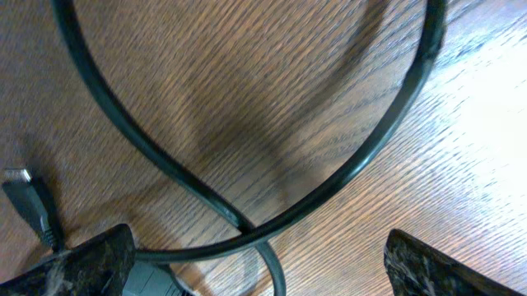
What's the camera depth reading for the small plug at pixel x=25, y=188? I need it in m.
~0.127 m.

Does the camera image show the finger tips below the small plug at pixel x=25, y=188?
Yes.

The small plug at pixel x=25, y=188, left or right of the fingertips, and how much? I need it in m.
Left 0.114 m.

